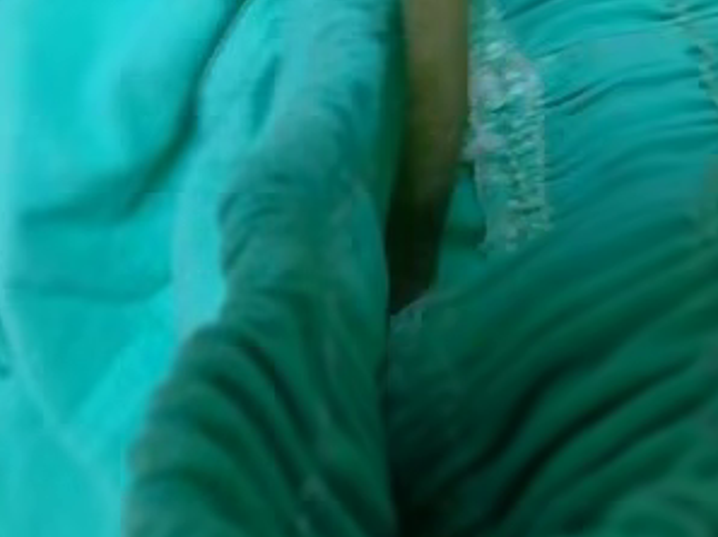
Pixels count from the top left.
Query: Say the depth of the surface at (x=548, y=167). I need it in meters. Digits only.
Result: 0.095
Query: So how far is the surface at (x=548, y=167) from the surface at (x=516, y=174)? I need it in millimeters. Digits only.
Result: 4
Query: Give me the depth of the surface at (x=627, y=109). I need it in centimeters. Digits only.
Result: 9.4
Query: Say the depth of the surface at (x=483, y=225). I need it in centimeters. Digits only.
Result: 10.2
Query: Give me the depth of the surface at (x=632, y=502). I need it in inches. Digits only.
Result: 2.9
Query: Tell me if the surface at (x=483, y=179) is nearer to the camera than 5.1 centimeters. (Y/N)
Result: N
